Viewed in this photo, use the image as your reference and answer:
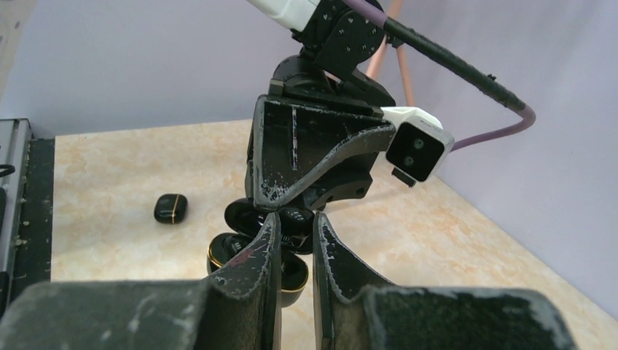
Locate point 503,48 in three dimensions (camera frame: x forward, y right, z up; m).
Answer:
(0.567, 0.353, 0.234)

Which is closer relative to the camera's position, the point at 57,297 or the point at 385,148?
the point at 57,297

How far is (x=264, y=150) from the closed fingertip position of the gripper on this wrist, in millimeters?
58

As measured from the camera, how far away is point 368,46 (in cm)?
26.1

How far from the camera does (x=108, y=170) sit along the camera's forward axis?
525 mm

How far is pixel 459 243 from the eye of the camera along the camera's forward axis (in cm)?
55.7

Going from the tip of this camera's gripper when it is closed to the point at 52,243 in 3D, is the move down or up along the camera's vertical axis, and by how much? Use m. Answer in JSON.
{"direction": "down", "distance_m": 0.065}

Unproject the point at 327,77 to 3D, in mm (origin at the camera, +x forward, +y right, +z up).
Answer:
(272, 16, 86)

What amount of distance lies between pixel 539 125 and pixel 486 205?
0.598 feet

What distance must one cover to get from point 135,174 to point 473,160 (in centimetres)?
64.4

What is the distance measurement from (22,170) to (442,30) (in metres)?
0.811

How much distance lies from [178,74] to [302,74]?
1.708ft

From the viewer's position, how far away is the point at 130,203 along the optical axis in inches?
18.75

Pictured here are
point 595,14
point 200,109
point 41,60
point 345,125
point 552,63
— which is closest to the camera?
point 345,125

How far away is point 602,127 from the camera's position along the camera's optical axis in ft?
1.537

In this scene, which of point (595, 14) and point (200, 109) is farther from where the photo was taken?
point (200, 109)

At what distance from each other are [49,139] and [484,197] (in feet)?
2.767

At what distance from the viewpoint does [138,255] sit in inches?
16.17

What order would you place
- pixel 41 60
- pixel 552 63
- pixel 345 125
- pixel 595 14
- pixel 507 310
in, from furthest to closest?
pixel 41 60 → pixel 552 63 → pixel 595 14 → pixel 345 125 → pixel 507 310

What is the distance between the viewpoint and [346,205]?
0.577 m

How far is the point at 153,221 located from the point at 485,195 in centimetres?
61.3

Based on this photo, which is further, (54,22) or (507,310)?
(54,22)

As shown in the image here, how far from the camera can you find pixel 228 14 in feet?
2.126

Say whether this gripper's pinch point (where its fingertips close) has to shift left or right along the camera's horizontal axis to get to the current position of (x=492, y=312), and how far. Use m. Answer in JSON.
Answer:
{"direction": "right", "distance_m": 0.023}

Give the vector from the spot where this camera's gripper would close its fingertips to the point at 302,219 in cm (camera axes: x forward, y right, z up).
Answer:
(1.0, 0.1, -0.1)

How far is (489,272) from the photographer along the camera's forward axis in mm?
515

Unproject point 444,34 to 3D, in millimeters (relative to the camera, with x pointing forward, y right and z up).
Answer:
(657, 285, 300)
